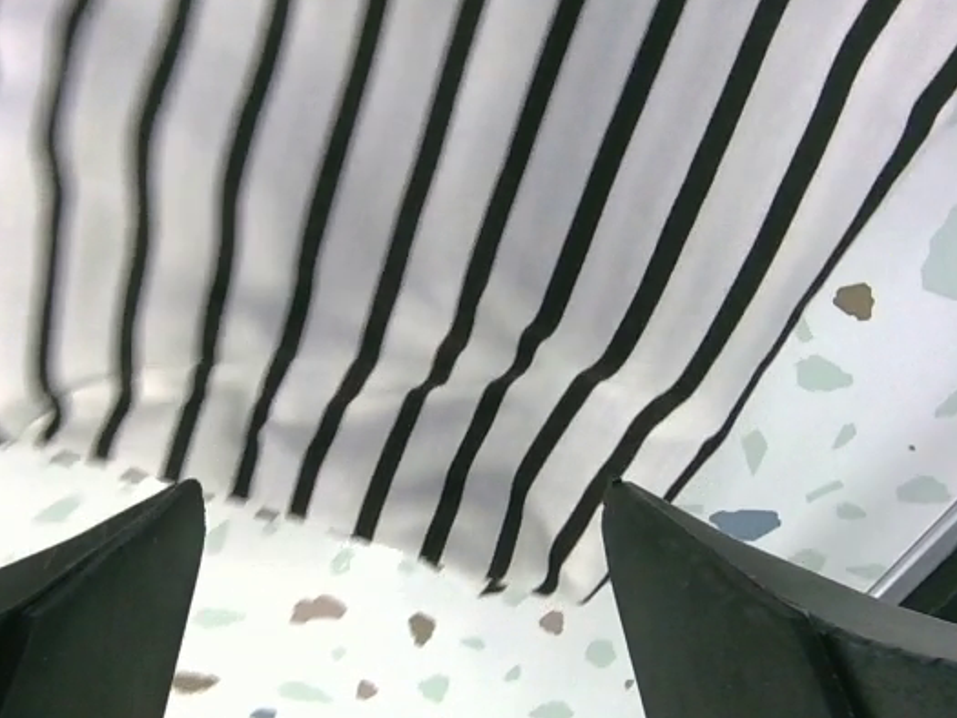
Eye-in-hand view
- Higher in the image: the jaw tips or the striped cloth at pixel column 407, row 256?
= the striped cloth at pixel column 407, row 256
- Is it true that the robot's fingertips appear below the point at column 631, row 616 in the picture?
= no
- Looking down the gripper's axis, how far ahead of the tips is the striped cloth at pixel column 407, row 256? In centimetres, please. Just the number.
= 6.0
